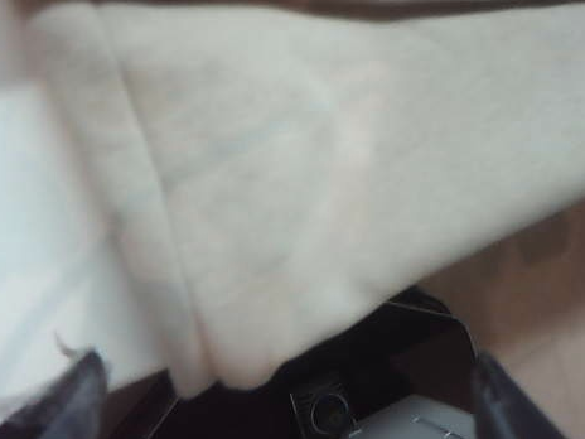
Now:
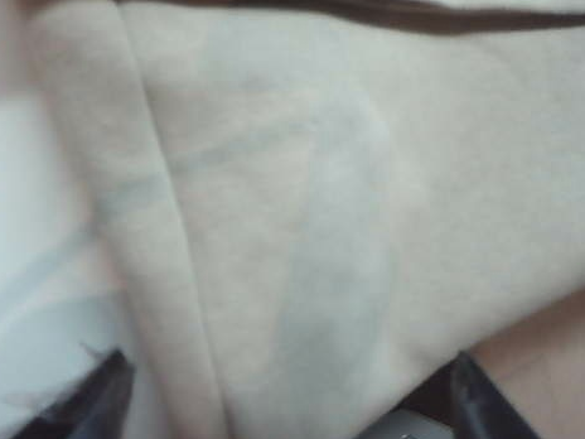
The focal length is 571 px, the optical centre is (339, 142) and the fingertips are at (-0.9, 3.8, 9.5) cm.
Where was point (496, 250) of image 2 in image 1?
[435, 201]
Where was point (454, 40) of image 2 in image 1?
[391, 26]
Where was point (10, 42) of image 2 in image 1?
[12, 42]
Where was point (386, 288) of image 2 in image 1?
[336, 233]
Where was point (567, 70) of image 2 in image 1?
[496, 48]
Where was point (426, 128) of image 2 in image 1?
[368, 100]
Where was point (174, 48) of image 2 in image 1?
[144, 39]
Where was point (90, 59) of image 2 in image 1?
[75, 51]
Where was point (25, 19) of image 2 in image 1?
[23, 23]
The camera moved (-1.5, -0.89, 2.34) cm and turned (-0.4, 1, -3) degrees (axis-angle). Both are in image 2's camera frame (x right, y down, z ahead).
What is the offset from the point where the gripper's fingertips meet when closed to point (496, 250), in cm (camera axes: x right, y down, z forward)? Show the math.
Match in image 1: (435, 201)
Lens distortion: small
Corrected for the turn = (435, 201) rotated by (0.4, -1, 3) degrees = (422, 201)
Parallax in x = 422 - 496 = -74 px
Pixels from centre = 422 - 339 = 83 px
Depth = (focal length * move right - pixels from centre * move ahead) / parallax = (571 * (-1.5) - 83 * 2.34) / (-74) = (-856.5 - 194.22) / (-74) = -1050.72 / (-74) = 14.2 cm
Right of the camera = (x - centre x) * depth / focal length = (496 - 339) * 14.2 / 571 = 3.9 cm
Down from the camera = (y - centre y) * depth / focal length = (250 - 142) * 14.2 / 571 = 2.7 cm
From the fingertips = (right, down, depth) - fingertips = (3.9, 2.7, 14.2) - (-0.9, 3.8, 9.5) = (4.8, -1.1, 4.7) cm
If I closed now, would that point be between the fingertips? no
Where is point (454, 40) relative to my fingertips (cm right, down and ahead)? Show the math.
Match in image 1: (391, 26)
Lens distortion: small
Corrected for the turn = (391, 26) rotated by (0.4, -1, 3) degrees = (387, 25)
Parallax in x = 387 - 454 = -67 px
Pixels from centre = 387 - 339 = 48 px
Depth = (focal length * move right - pixels from centre * move ahead) / parallax = (571 * (-1.5) - 48 * 2.34) / (-67) = (-856.5 - 112.32) / (-67) = -968.82 / (-67) = 14.5 cm
Right of the camera = (x - centre x) * depth / focal length = (454 - 339) * 14.5 / 571 = 2.9 cm
Down from the camera = (y - centre y) * depth / focal length = (40 - 142) * 14.5 / 571 = -2.6 cm
From the fingertips = (right, down, depth) - fingertips = (2.9, -2.6, 14.5) - (-0.9, 3.8, 9.5) = (3.8, -6.4, 5.0) cm
If I closed now, would that point be between the fingertips? no
